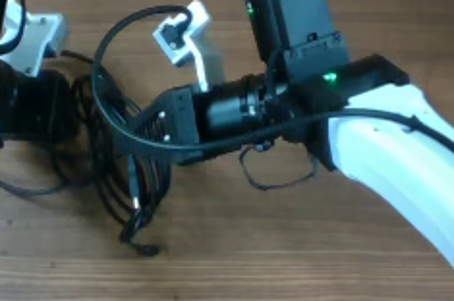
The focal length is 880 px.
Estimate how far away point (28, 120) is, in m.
0.841
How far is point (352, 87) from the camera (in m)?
0.622
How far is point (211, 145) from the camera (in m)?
0.741
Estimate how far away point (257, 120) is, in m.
0.725
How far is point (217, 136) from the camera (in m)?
0.745
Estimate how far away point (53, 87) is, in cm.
83.4
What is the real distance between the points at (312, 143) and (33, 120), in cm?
28.6
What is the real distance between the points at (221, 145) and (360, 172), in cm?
16.5
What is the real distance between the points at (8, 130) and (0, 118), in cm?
3.0
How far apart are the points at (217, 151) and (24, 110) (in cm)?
19.5
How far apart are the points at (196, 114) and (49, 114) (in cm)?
16.7
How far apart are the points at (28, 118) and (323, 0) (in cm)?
30.3
